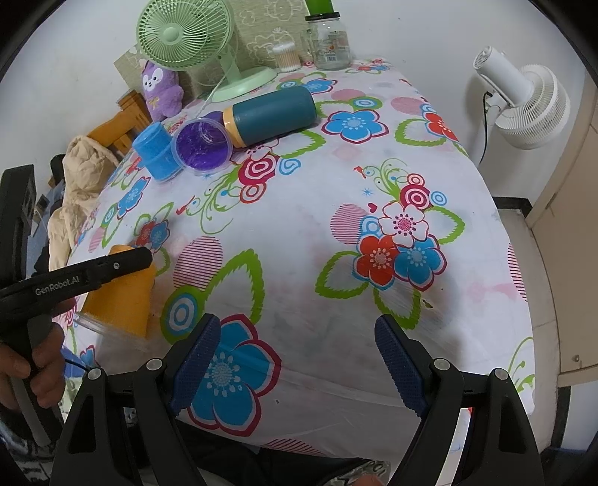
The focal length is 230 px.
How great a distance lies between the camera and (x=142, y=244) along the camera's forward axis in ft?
0.786

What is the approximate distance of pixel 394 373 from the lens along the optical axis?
0.083 m

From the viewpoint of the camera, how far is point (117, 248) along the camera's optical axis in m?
0.160

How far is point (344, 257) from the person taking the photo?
165 millimetres

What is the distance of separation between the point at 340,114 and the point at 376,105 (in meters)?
0.058

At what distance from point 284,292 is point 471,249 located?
14.8cm

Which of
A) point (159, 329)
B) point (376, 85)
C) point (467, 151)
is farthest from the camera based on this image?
point (467, 151)

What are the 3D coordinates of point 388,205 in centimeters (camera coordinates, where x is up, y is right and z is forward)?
(4.2, 7.6, 17.6)

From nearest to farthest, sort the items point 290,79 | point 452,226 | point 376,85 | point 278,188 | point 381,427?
point 381,427 < point 452,226 < point 278,188 < point 376,85 < point 290,79

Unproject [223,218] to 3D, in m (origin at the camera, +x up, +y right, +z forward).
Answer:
(0.037, -0.073, 0.218)

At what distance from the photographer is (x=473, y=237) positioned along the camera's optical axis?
0.469 ft

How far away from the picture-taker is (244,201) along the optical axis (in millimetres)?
221

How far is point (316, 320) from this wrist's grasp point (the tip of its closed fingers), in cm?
2.4

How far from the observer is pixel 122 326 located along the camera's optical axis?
5.62 inches

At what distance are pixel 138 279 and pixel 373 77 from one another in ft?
1.549

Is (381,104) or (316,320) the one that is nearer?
(316,320)

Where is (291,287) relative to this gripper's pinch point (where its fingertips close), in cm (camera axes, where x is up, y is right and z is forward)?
(1.4, -0.5, 3.6)

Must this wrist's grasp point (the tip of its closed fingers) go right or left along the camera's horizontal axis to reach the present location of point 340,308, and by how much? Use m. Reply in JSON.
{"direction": "right", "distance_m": 0.028}

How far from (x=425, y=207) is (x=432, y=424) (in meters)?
0.167

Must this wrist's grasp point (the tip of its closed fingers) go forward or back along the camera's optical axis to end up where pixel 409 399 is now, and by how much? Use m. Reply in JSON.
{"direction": "back", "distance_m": 0.063}

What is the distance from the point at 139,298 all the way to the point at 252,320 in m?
0.101

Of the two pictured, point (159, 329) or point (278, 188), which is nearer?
point (159, 329)

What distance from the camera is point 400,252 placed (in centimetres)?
15.5

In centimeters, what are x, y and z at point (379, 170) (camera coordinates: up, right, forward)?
(8.0, 7.8, 19.6)

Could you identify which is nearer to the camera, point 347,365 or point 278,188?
point 347,365

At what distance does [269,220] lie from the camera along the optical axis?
0.658 feet

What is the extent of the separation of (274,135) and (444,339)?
0.273m
